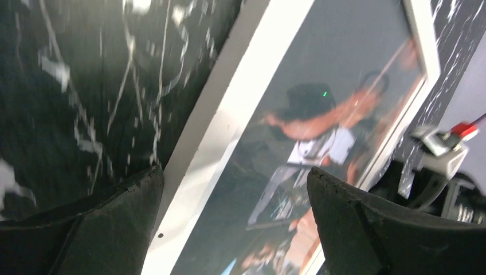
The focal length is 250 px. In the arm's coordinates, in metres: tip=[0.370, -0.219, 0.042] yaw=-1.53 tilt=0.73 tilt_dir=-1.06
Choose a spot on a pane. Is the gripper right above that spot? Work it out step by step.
Pane: at (348, 77)
Going straight down, the gripper lands at: (221, 158)
Gap right in the image: about 0.145 m
Gap up in the image: about 0.022 m
Image right, in the arm's axes = (cos(yaw), sin(yaw)) = (cos(-1.53), sin(-1.53)) = (0.041, -0.999)
Image up, in the arm's axes = (-sin(yaw), cos(yaw)) = (0.999, 0.041)
Move = gap right * image right + gap up * image up = 0.145 * (0.041, -0.999) + 0.022 * (0.999, 0.041) = (0.028, -0.144) m
Target = tip + move = (0.370, -0.219) + (0.028, -0.144) = (0.398, -0.363) m
Distance to move = sqrt(0.028^2 + (-0.144)^2) = 0.147 m
Lined up (within 0.02 m)? 0.147 >= 0.02, so no
